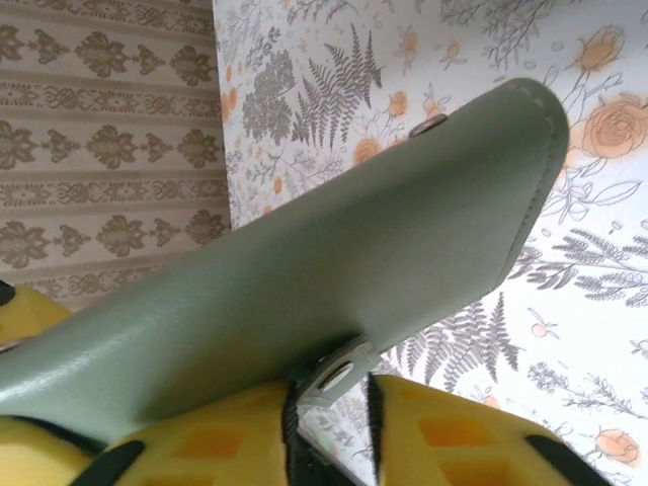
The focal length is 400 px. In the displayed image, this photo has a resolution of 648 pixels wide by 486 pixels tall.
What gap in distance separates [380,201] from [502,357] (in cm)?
23.3

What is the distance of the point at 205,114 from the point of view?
700 millimetres

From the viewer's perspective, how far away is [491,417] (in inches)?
2.68

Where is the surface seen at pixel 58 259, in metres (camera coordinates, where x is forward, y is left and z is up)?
(0.588, 0.404, -0.025)

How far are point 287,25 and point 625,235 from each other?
1.273 feet

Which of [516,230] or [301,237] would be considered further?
[516,230]

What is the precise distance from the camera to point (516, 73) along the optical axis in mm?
224

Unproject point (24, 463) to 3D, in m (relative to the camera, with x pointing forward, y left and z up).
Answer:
(0.063, 0.049, -0.036)

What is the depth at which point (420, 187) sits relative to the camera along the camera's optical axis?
0.06 m

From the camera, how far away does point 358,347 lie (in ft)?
0.29

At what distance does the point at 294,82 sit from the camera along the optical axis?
1.416ft

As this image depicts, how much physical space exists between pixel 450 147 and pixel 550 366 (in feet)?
0.71

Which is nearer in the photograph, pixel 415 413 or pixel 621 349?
pixel 415 413

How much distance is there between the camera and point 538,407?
237 mm

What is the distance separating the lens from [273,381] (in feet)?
0.28

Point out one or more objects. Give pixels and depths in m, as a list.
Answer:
- card holder (334, 253): 0.064 m

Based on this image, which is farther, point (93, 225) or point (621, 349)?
point (93, 225)

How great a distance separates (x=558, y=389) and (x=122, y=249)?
2.046 feet
